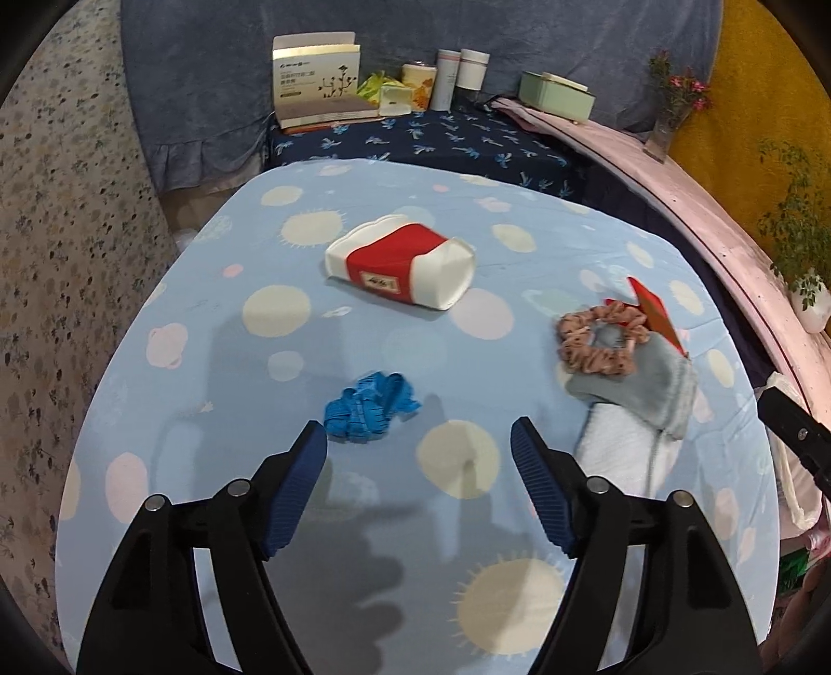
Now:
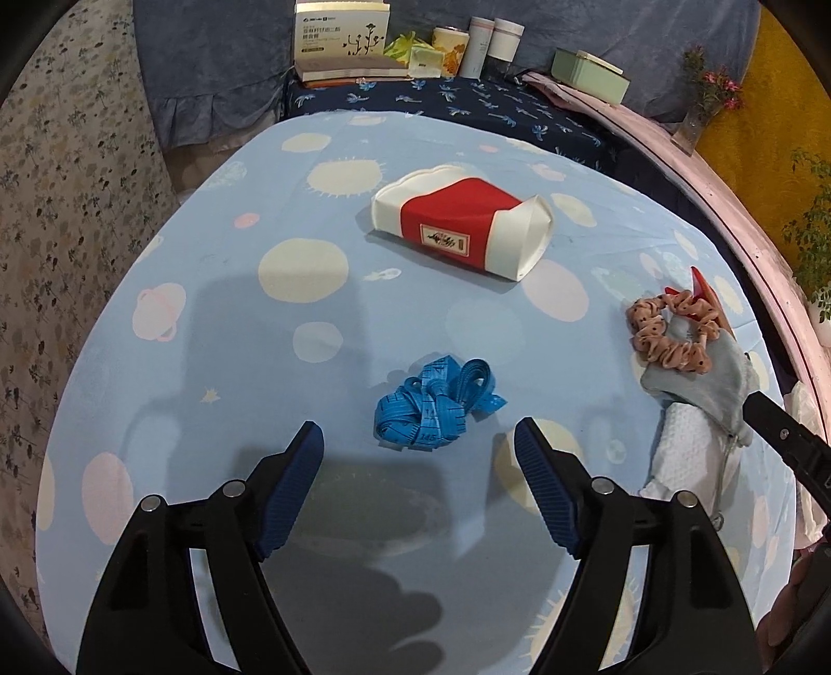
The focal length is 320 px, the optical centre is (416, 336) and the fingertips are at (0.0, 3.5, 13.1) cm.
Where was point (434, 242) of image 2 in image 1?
[373, 284]
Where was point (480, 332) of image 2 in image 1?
[410, 353]
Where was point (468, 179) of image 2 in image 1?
[407, 226]
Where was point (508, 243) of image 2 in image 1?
[425, 281]
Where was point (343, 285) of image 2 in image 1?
[306, 322]
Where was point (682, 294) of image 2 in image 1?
[614, 304]
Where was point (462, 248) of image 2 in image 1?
[393, 288]
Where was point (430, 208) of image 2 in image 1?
[369, 257]
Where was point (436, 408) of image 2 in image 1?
[362, 409]
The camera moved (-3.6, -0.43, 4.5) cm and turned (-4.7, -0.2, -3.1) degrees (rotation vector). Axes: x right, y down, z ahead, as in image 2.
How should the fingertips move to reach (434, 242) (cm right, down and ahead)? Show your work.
Same point in image 1: (373, 284)
Lens distortion: small
Without the rotation = (373, 284) rotated by (4.7, 0.2, 3.1) degrees = (377, 254)
Parallax in x = 377 − 434 = -57 px
Pixels from centre = 377 − 416 = -39 px
Depth = (focal length × move right − pixels from centre × move ahead) / parallax = (320 × (-3.6) − (-39) × 4.5) / (-57) = (-1152 − (-175.5)) / (-57) = -976.5 / (-57) = 17.1 cm
Right of the camera ≈ 1.0 cm
Down from the camera ≈ -5.2 cm
From the fingertips = (right, down, depth) − fingertips = (1.0, -5.2, 17.1) − (0.0, 3.5, 13.1) = (1.0, -8.7, 4.0) cm
Would the fingertips close on that exact spot? no
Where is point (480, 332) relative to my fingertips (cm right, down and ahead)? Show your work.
Same point in image 1: (410, 353)
Lens distortion: small
Without the rotation = (410, 353) rotated by (4.7, 0.2, 3.1) degrees = (411, 326)
Parallax in x = 411 − 480 = -69 px
Pixels from centre = 411 − 416 = -5 px
Depth = (focal length × move right − pixels from centre × move ahead) / parallax = (320 × (-3.6) − (-5) × 4.5) / (-69) = (-1152 − (-22.5)) / (-69) = -1129.5 / (-69) = 16.4 cm
Right of the camera = (x − centre x) × depth / focal length = (480 − 416) × 16.4 / 320 = 3.3 cm
Down from the camera = (y − centre y) × depth / focal length = (332 − 336) × 16.4 / 320 = -0.2 cm
From the fingertips = (right, down, depth) − fingertips = (3.3, -0.2, 16.4) − (0.0, 3.5, 13.1) = (3.3, -3.7, 3.3) cm
Would the fingertips close on that exact spot? no
